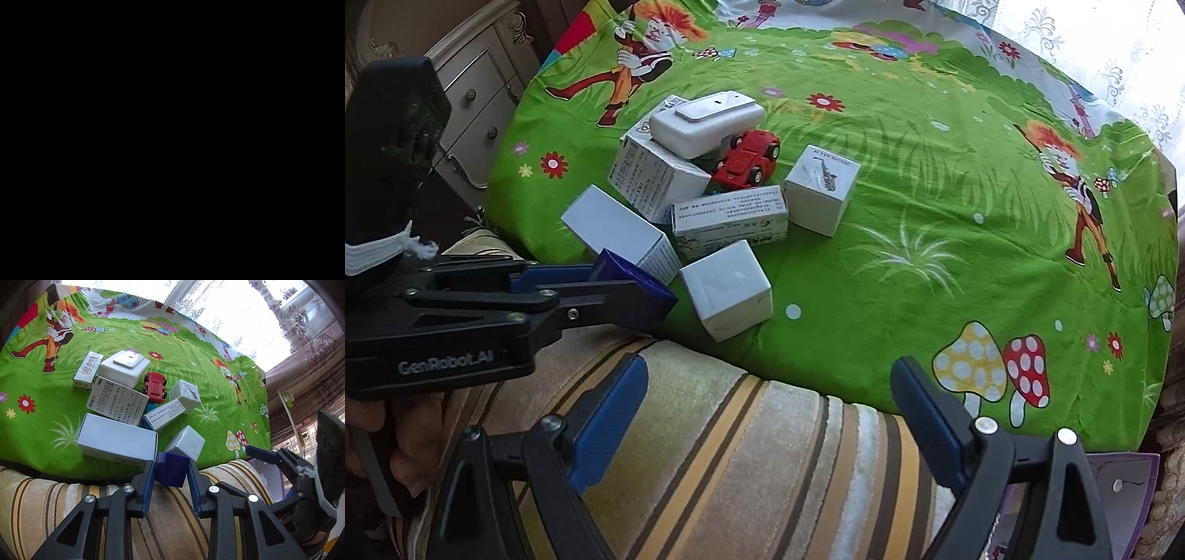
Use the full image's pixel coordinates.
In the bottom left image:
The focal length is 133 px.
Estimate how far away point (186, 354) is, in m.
0.369
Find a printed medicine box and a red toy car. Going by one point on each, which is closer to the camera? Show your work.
Printed medicine box: pixel (117, 401), depth ≈ 14.2 cm
Red toy car: pixel (155, 385), depth ≈ 20.0 cm
Comparison: 14.2 < 20.0
Closer: printed medicine box
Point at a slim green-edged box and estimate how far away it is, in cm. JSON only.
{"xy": [87, 370], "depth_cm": 16.0}
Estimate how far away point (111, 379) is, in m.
0.157
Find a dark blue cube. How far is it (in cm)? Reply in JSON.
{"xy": [171, 469], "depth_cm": 11.2}
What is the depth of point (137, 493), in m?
0.076
